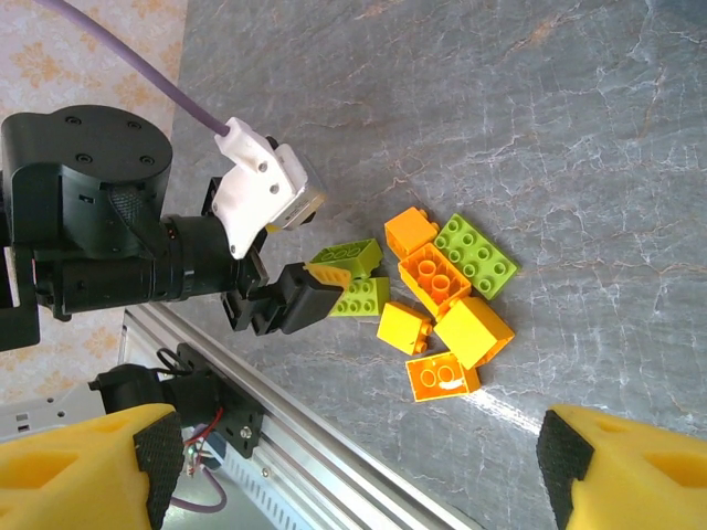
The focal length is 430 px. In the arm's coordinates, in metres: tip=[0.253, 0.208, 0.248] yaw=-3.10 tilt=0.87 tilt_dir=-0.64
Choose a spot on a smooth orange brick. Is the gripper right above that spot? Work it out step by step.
Smooth orange brick: pixel (409, 231)
Going straight down, the gripper lands at: (613, 330)
Gap right in the image ≈ -0.134 m
Gap up in the image ≈ 0.070 m
Image right, in the arm's axes = (cos(yaw), sin(yaw)) = (cos(-3.10), sin(-3.10)) = (-0.999, -0.042)
Image up, in the arm's axes = (-sin(yaw), cos(yaw)) = (0.042, -0.999)
Move = gap right · image right + gap up · image up = -0.134 · (-0.999, -0.042) + 0.070 · (0.042, -0.999) = (0.137, -0.064) m
Target = tip + move = (0.253, 0.208) + (0.137, -0.064) = (0.390, 0.144) m
Length of the move = √(0.137² + (-0.064)²) = 0.151 m
Lined up (within 0.02 m)? 0.151 ≥ 0.02, so no
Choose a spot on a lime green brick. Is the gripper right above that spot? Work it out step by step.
Lime green brick: pixel (359, 256)
Going straight down, the gripper lands at: (613, 330)
Gap right in the image ≈ -0.178 m
Gap up in the image ≈ 0.051 m
Image right, in the arm's axes = (cos(yaw), sin(yaw)) = (cos(-3.10), sin(-3.10)) = (-0.999, -0.042)
Image up, in the arm's axes = (-sin(yaw), cos(yaw)) = (0.042, -0.999)
Move = gap right · image right + gap up · image up = -0.178 · (-0.999, -0.042) + 0.051 · (0.042, -0.999) = (0.180, -0.043) m
Target = tip + move = (0.253, 0.208) + (0.180, -0.043) = (0.433, 0.165) m
Length of the move = √(0.180² + (-0.043)²) = 0.185 m
Lined up (within 0.02 m)? 0.185 ≥ 0.02, so no
